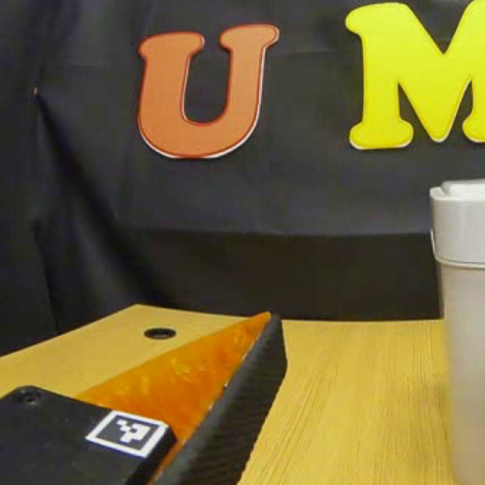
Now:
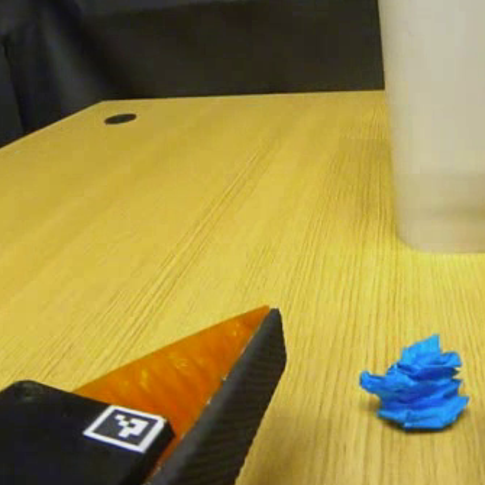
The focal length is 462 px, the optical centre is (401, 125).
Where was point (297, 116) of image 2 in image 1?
[341, 353]
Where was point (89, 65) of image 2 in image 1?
[124, 273]
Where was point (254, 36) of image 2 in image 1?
[293, 265]
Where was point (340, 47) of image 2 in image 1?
[379, 279]
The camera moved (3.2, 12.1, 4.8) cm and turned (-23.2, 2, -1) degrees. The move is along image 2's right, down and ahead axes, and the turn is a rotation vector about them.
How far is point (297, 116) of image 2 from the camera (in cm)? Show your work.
In image 1: (341, 353)
Lens distortion: too large to triangulate
Depth by eye ~ 61.2 cm
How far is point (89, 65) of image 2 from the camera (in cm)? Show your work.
In image 1: (124, 273)
Lens distortion: too large to triangulate
Depth by eye ~ 72.5 cm
